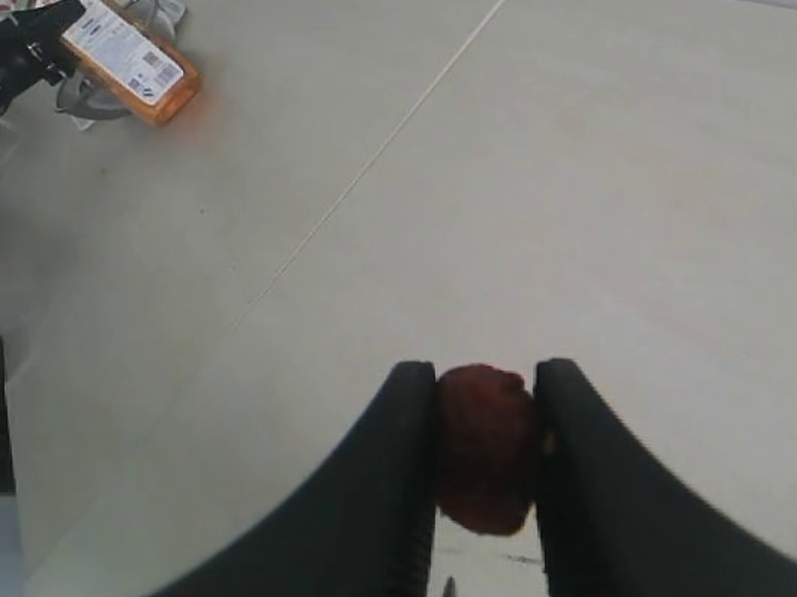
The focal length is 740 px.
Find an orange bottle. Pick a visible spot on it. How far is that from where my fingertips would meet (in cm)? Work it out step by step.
Where the fingertips would meet: at (486, 417), depth ≈ 12.0 cm
Orange bottle: at (144, 72), depth ≈ 92.1 cm
Ahead = object depth − fingertip depth = 92.1 − 12.0 = 80.1 cm
Right of the fingertips ≈ -41.1 cm
Down from the fingertips ≈ -20.3 cm
Straight-line distance = √(ahead² + right² + down²) = √(80.1² + (-41.1)² + (-20.3)²) = 92.3 cm
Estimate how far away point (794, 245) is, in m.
0.389
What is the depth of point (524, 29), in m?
0.637
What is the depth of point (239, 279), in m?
0.687
